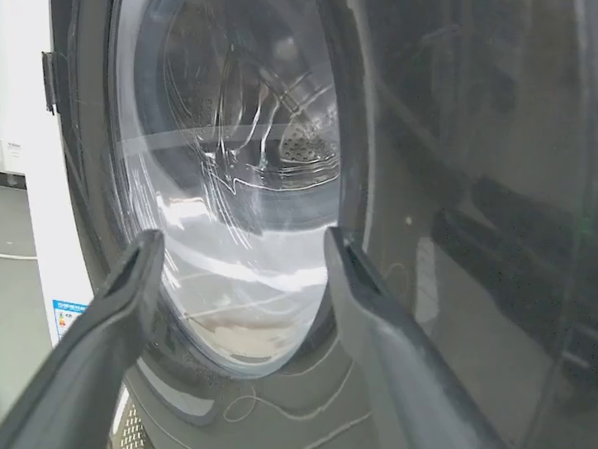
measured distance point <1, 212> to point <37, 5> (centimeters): 80
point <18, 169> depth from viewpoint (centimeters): 102
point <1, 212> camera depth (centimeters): 96
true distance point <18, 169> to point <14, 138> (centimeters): 9
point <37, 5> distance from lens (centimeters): 37
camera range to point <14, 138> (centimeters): 99
